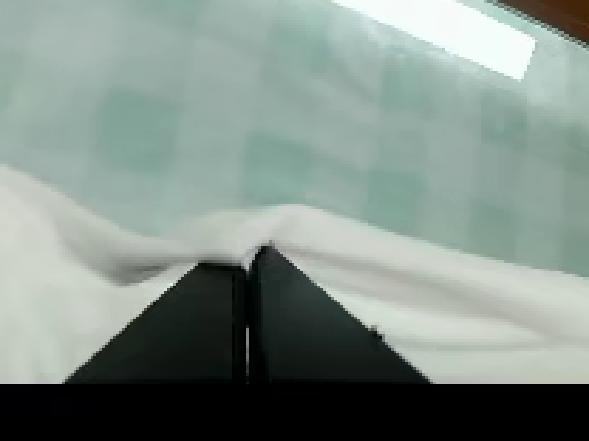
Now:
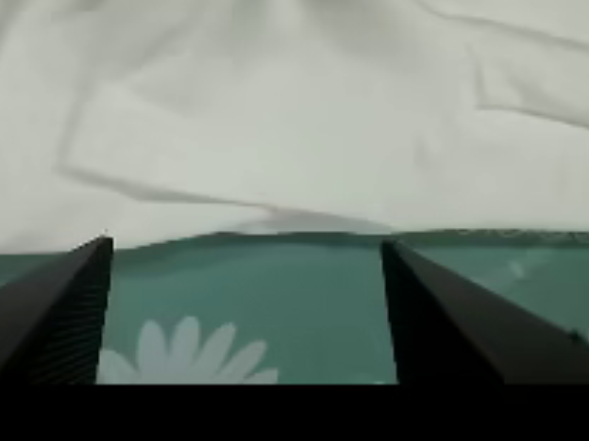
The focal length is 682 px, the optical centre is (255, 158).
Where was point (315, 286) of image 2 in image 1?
out of view
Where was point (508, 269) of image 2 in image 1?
out of view
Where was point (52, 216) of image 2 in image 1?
out of view
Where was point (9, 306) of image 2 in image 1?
on the gripper
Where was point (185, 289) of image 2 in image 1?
out of view
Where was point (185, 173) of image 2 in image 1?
out of view
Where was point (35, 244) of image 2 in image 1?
out of view
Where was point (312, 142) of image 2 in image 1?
out of view
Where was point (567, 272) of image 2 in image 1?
out of view
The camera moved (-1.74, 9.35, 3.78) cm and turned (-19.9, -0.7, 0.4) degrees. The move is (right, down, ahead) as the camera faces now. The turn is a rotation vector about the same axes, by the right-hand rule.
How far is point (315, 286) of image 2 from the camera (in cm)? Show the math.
Same point in image 1: out of view, so can't triangulate
Depth by eye ≈ 35.1 cm
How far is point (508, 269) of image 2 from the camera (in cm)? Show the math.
Same point in image 1: out of view, so can't triangulate
Depth by eye ≈ 41.2 cm
